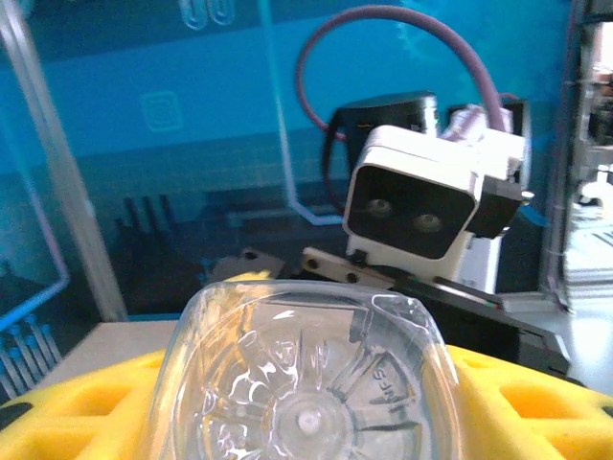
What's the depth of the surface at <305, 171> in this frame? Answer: 30 in.
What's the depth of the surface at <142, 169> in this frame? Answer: 32 in.
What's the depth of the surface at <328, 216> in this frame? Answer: 31 in.
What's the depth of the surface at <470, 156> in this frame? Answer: 5 in.
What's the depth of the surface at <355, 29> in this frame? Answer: 26 in.
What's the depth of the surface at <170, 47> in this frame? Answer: 28 in.
